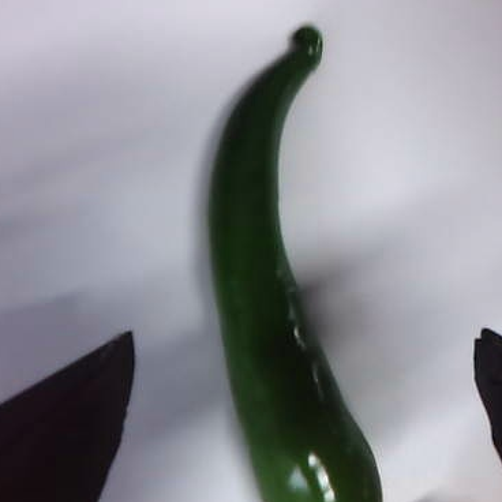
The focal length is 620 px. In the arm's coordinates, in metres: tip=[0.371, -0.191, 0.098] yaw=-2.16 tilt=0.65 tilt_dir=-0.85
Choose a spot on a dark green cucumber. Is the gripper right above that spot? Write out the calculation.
Dark green cucumber: pixel (270, 323)
Where the gripper would land: (276, 363)
Error right in the image ≈ -0.002 m
Error up in the image ≈ 0.012 m
Image right, in the arm's axes = (cos(yaw), sin(yaw)) = (cos(-2.16), sin(-2.16)) = (-0.556, -0.831)
Image up, in the arm's axes = (-sin(yaw), cos(yaw)) = (0.831, -0.556)
Move = error right * image right + error up * image up = -0.002 * (-0.556, -0.831) + 0.012 * (0.831, -0.556) = (0.011, -0.005) m
New position = tip + move = (0.371, -0.191) + (0.011, -0.005) = (0.382, -0.196) m
Distance to move = sqrt(0.011^2 + (-0.005)^2) = 0.012 m
Lined up (within 0.02 m)? 0.012 < 0.02, so yes
